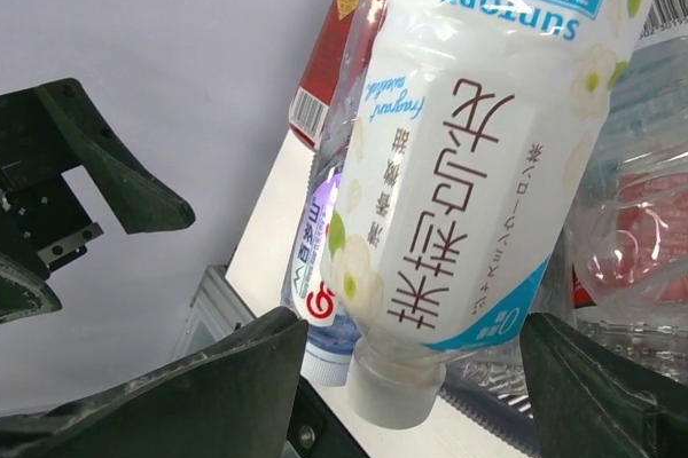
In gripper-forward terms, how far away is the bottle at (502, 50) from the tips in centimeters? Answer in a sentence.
Ignoring sideways offset, the bottle at (502, 50) is ahead of the fingertips along the approach axis by 0.6 cm.
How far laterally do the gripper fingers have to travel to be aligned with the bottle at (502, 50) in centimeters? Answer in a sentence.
The lateral move that lines the hand up with the bottle at (502, 50) is 1.8 cm right.
